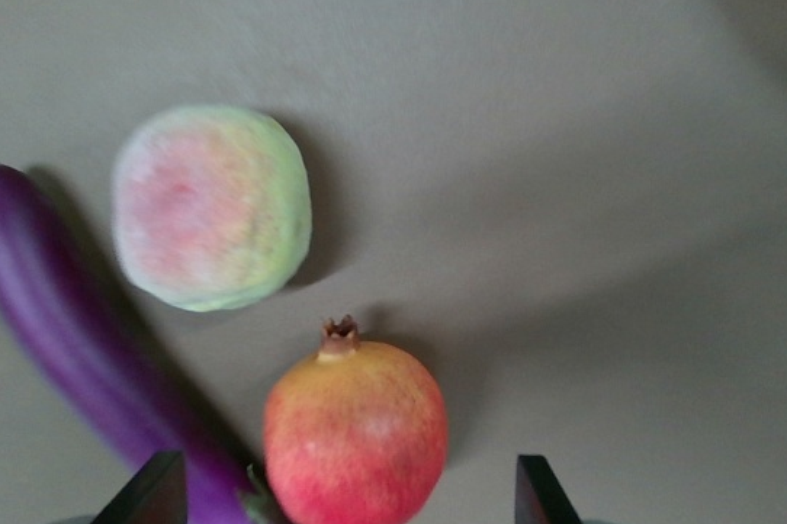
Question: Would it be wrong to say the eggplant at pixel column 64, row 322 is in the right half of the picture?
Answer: Yes.

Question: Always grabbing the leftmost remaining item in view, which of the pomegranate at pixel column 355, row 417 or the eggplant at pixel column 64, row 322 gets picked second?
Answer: The pomegranate.

